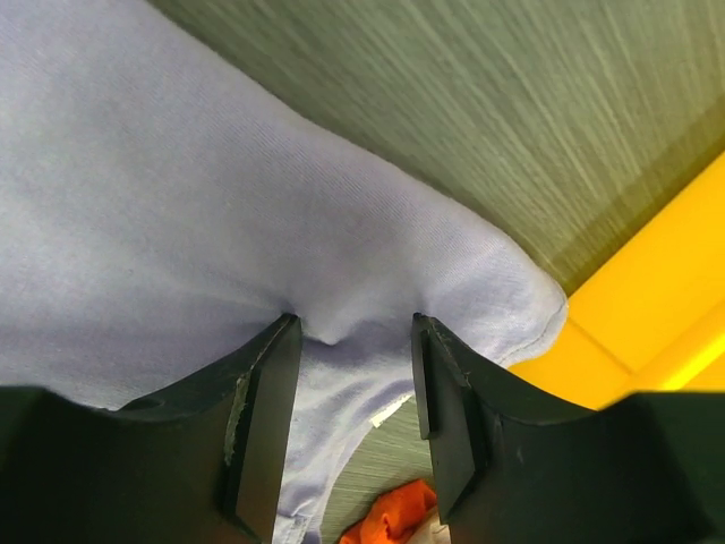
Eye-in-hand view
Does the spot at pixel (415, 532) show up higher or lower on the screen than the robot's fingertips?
Lower.
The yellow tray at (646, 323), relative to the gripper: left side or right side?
Right.
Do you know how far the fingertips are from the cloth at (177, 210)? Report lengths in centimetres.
6.7 centimetres.
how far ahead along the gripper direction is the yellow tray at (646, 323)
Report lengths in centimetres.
1.7 centimetres.
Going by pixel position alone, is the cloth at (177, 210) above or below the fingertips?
Above.
